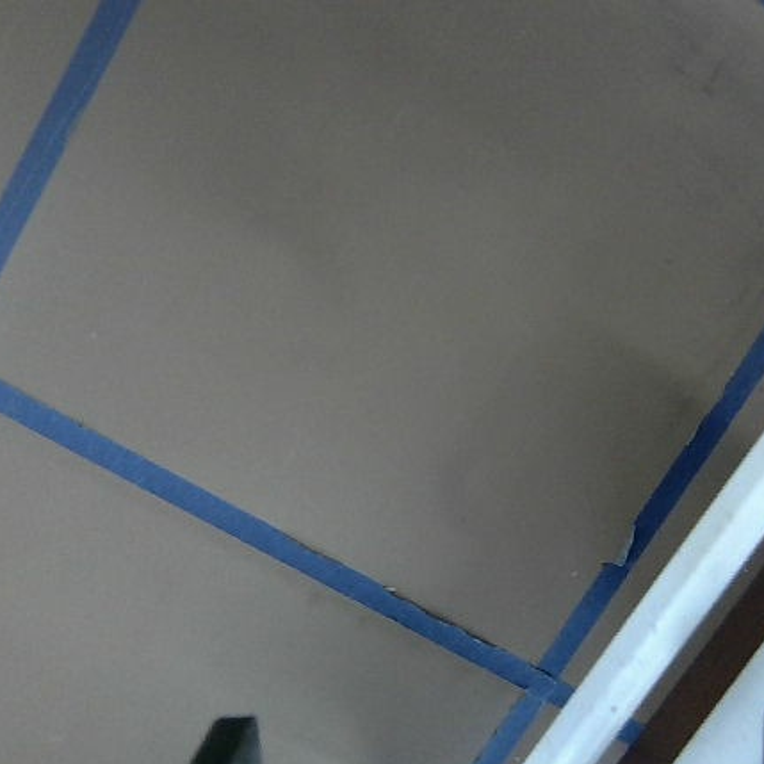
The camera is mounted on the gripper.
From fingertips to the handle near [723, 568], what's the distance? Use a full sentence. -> The gap between the jaw tips and the handle near [723, 568] is about 52 mm.
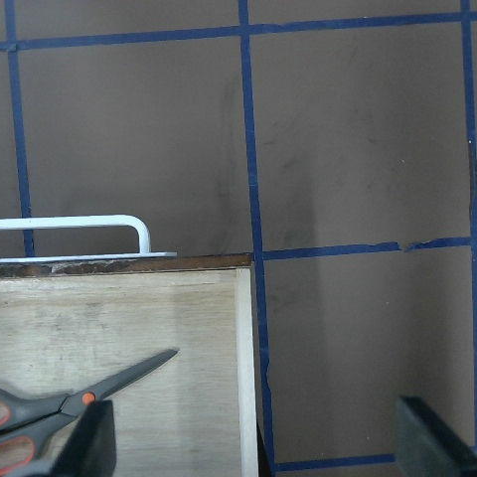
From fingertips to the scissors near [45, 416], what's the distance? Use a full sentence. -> The gap between the jaw tips and the scissors near [45, 416] is about 280 mm.
